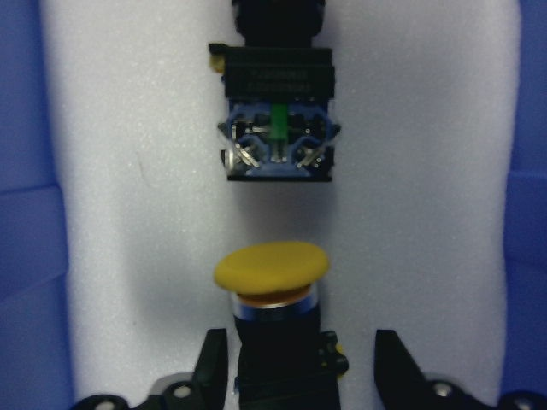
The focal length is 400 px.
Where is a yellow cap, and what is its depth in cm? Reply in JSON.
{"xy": [272, 266], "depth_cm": 13.5}
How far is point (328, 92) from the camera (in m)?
0.117
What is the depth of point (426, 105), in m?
0.149
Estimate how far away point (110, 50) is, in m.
0.143
